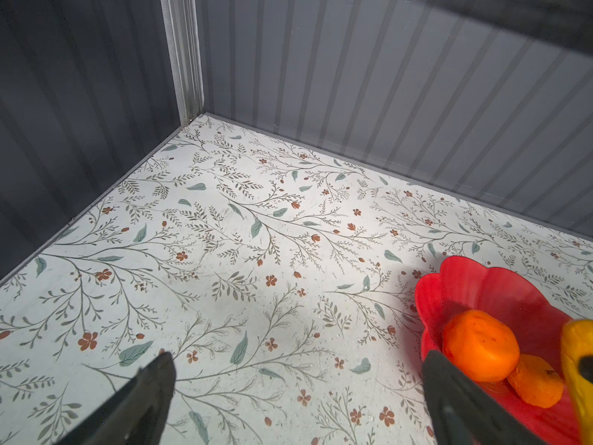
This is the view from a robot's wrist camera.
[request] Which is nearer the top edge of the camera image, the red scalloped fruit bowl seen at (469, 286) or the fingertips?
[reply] the red scalloped fruit bowl seen at (469, 286)
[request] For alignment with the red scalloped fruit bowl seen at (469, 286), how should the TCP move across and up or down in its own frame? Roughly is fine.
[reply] right: 26 cm, then down: 16 cm
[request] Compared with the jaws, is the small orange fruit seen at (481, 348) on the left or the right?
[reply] right
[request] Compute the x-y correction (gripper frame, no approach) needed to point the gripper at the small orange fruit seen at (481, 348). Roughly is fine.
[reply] right: 20 cm, then down: 15 cm
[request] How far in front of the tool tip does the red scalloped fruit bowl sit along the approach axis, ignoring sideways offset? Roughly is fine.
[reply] 23 cm
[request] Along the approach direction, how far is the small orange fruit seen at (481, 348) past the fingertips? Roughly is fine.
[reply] 12 cm
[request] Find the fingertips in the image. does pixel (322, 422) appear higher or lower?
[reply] lower
